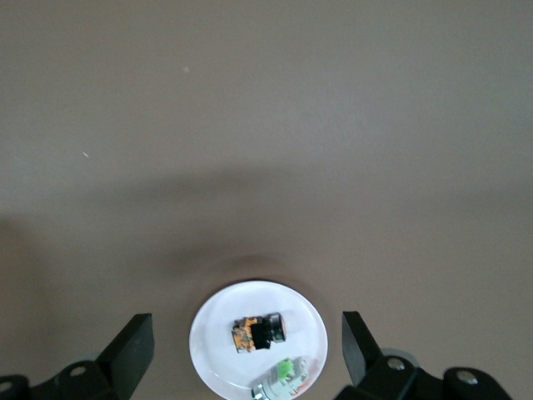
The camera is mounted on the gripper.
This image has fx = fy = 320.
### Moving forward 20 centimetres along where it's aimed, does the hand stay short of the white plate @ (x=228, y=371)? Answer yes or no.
yes

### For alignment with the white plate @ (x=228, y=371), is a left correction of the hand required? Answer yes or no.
yes

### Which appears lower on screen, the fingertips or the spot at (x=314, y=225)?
the fingertips

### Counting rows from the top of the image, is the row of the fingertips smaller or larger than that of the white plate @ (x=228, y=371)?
smaller

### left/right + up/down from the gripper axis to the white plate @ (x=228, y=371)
left by 4.3 centimetres; down by 21.3 centimetres

